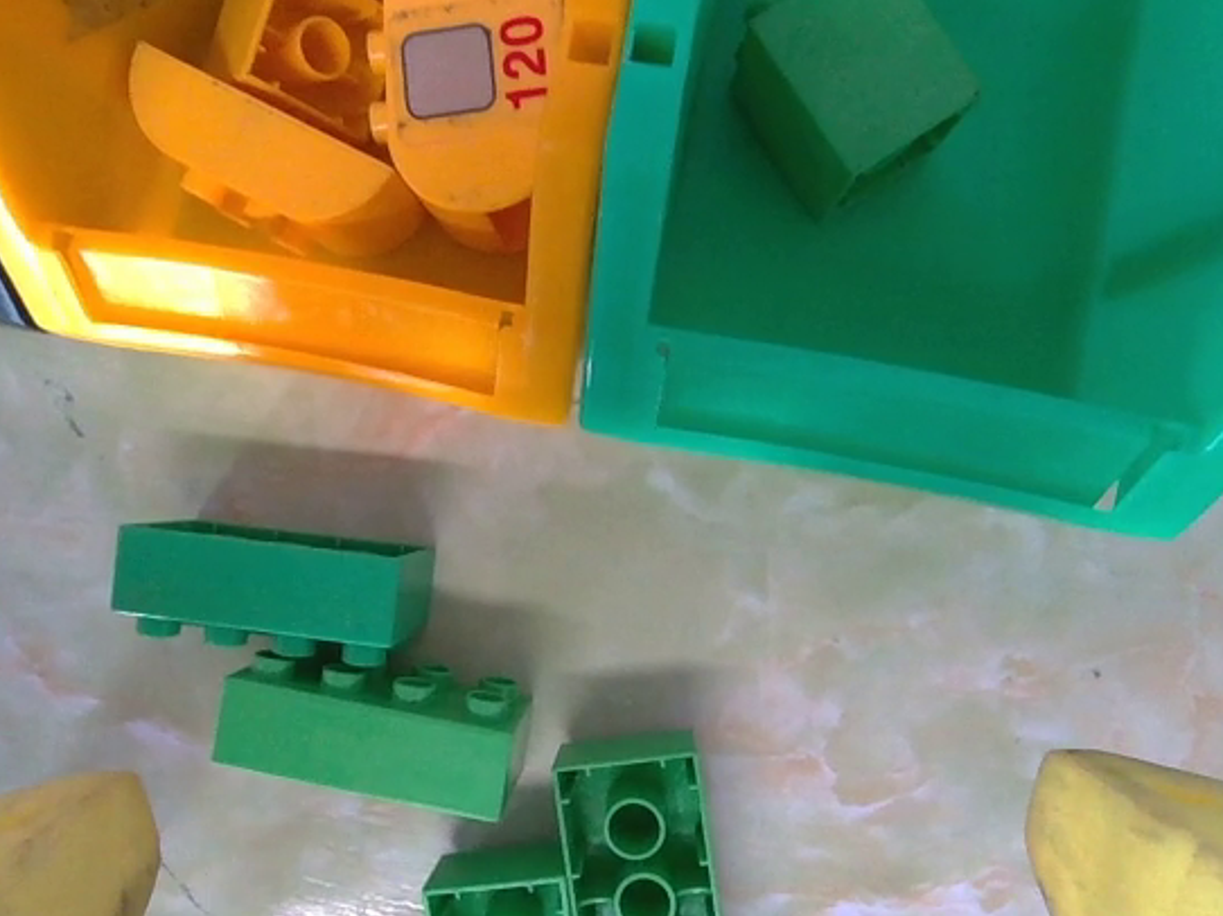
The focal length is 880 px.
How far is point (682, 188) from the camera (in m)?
0.207
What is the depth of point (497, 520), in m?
0.214
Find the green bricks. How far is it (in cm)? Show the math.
Location: (368, 736)
Opposite edges: (221, 691), (522, 755)
Size in pixels = sqrt((522 - 221)^2 + (755 - 691)^2) = 308 px
Physical size: about 6.6 cm
Depth = focal length * physical size / size in pixels = 880 * 6.6 / 308 = 18.9 cm
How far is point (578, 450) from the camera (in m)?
0.213
